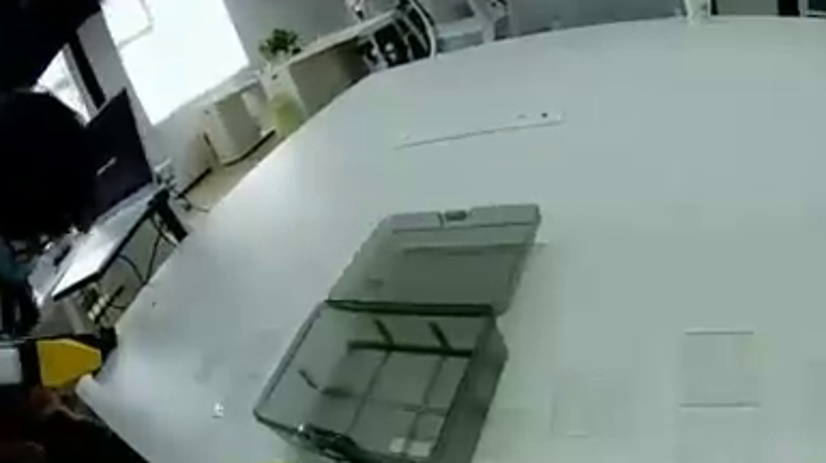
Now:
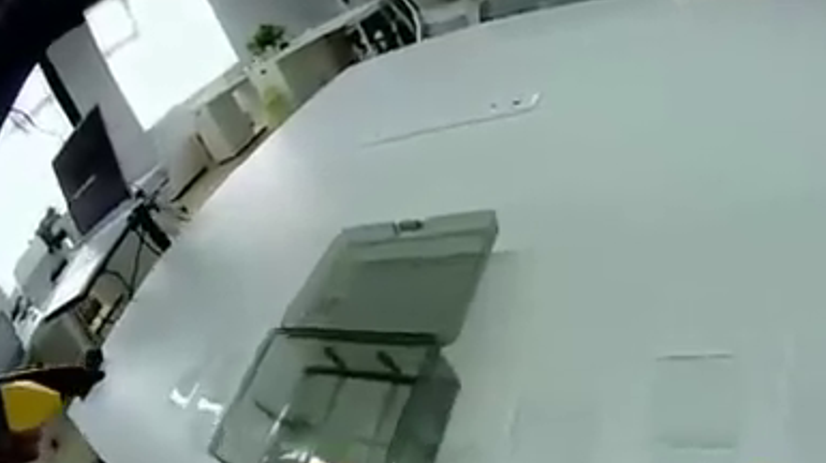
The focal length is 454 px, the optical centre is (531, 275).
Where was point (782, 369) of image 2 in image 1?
[792, 345]
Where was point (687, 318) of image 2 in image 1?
[709, 302]
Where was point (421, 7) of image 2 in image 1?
[436, 21]
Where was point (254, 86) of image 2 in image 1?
[264, 90]
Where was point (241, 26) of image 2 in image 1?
[254, 29]
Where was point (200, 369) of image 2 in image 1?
[227, 349]
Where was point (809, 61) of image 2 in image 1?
[815, 88]
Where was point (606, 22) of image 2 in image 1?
[624, 45]
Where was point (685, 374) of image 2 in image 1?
[709, 347]
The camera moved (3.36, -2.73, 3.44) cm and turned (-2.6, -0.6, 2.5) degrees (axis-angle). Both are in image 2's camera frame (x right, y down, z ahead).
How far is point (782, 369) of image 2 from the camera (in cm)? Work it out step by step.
Match in image 1: (792, 345)
Lens distortion: too large to triangulate
Depth ≈ 22.9 cm
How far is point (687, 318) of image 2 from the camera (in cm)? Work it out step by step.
Match in image 1: (709, 302)
Lens distortion: too large to triangulate
Depth ≈ 27.5 cm
